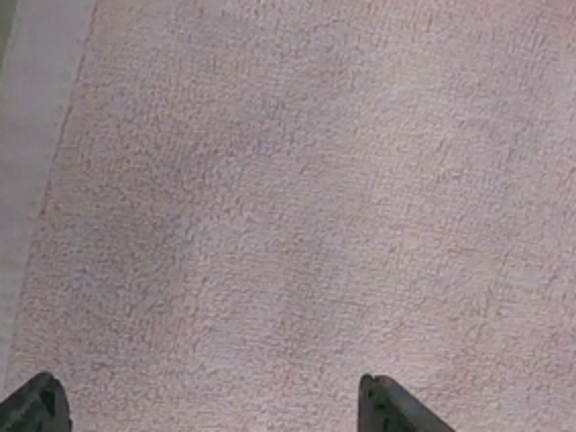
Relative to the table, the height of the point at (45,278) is 0.0 cm.
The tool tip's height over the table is 6.5 cm.
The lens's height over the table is 20.5 cm.
